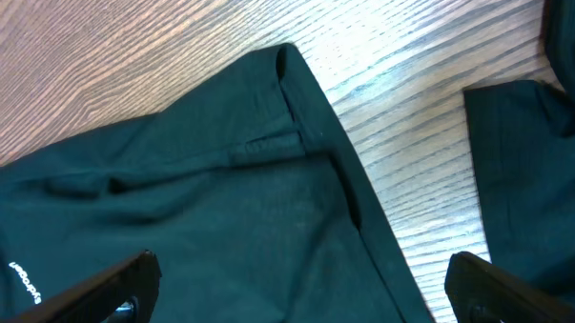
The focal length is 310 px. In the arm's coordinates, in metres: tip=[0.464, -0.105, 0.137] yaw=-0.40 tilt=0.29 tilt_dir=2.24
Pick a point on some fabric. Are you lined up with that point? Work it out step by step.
Fabric: at (219, 182)
Spot straight below the gripper: (353, 149)
Offset right in the image ≈ -0.110 m
Offset up in the image ≈ -0.037 m
Image right, in the arm's axes = (cos(yaw), sin(yaw)) = (cos(-0.40), sin(-0.40)) = (0.921, -0.389)
Image up, in the arm's axes = (-sin(yaw), cos(yaw)) = (0.389, 0.921)
Move = offset right × image right + offset up × image up = -0.110 × (0.921, -0.389) + (-0.037) × (0.389, 0.921) = (-0.116, 0.009) m
Goal = tip + move = (0.464, -0.105) + (-0.116, 0.009) = (0.348, -0.096) m
Distance to move = √((-0.116)² + 0.009²) = 0.116 m
Lined up (within 0.02 m)? 0.116 ≥ 0.02, so no
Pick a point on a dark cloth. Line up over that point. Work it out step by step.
Dark cloth: at (539, 127)
Spot straight below the gripper: (353, 149)
Offset right in the image ≈ 0.113 m
Offset up in the image ≈ 0.023 m
Image right, in the arm's axes = (cos(yaw), sin(yaw)) = (cos(-0.40), sin(-0.40)) = (0.921, -0.389)
Image up, in the arm's axes = (-sin(yaw), cos(yaw)) = (0.389, 0.921)
Move = offset right × image right + offset up × image up = 0.113 × (0.921, -0.389) + 0.023 × (0.389, 0.921) = (0.113, -0.023) m
Goal = tip + move = (0.464, -0.105) + (0.113, -0.023) = (0.577, -0.128) m
Distance to move = √(0.113² + (-0.023)²) = 0.115 m
Lined up before moving (within 0.02 m)? 0.115 ≥ 0.02, so no
